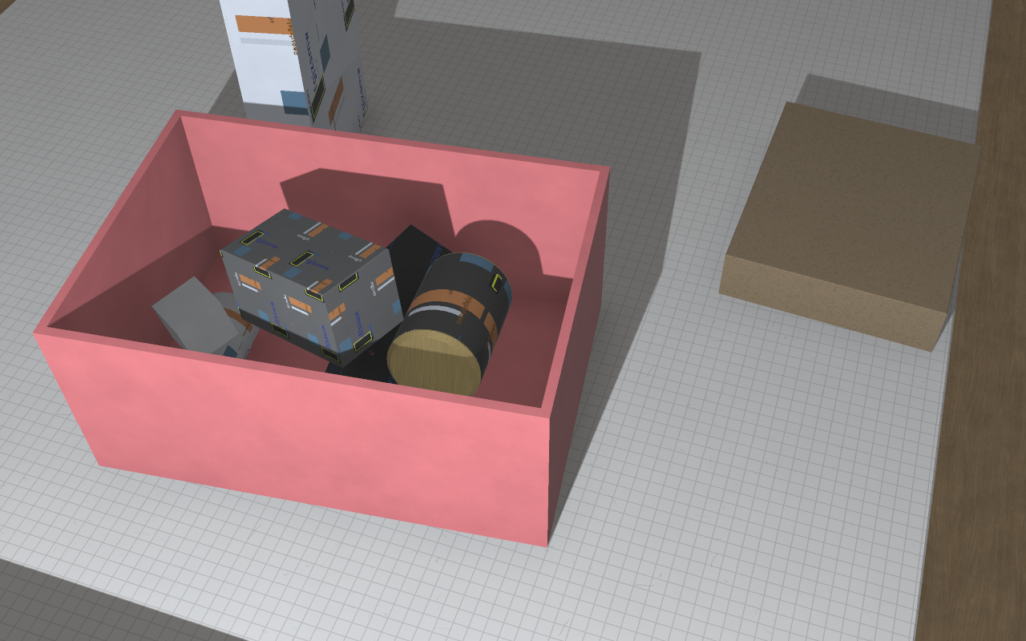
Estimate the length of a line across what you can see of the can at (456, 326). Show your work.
Real size ≈ 7.1 cm
Edges: (408, 308), (495, 342)
Size in pixels = √((495 − 408)² + (342 − 308)²) = 93 px
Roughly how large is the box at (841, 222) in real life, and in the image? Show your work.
Real size ≈ 19.5 cm
Edges: (747, 201), (960, 250)
Size in pixels = √((960 − 747)² + (250 − 201)²) = 219 px
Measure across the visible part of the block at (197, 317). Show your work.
Real size ≈ 4.6 cm
Edges: (172, 336), (219, 302)
Size in pixels = √((219 − 172)² + (336 − 302)²) = 58 px
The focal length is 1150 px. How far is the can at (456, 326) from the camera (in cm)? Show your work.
Distance from the camera = focal length × real size ÷ size in pixels = 1150 × 7.1 ÷ 93 = 87.8 cm
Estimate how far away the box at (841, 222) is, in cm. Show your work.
Distance from the camera = focal length × real size ÷ size in pixels = 1150 × 19.5 ÷ 219 = 102.4 cm
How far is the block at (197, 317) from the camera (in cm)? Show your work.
Distance from the camera = focal length × real size ÷ size in pixels = 1150 × 4.6 ÷ 58 = 91.2 cm
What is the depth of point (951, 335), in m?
1.043
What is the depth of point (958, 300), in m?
2.336
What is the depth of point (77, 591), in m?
0.885
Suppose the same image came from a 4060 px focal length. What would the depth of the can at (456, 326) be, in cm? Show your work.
Distance from the camera = focal length × real size ÷ size in pixels = 4060 × 7.1 ÷ 93 = 310.0 cm
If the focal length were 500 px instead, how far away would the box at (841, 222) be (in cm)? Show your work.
Distance from the camera = focal length × real size ÷ size in pixels = 500 × 19.5 ÷ 219 = 44.5 cm
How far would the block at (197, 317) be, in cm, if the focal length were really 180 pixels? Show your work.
Distance from the camera = focal length × real size ÷ size in pixels = 180 × 4.6 ÷ 58 = 14.3 cm
